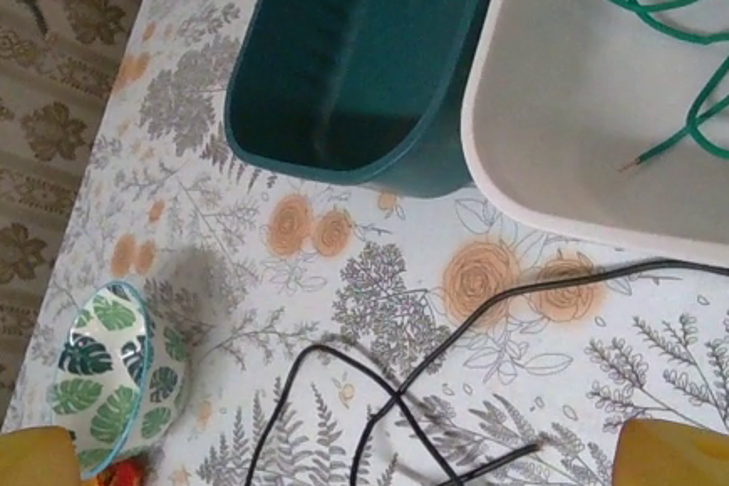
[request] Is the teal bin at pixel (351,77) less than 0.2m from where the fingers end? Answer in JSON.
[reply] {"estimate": false}
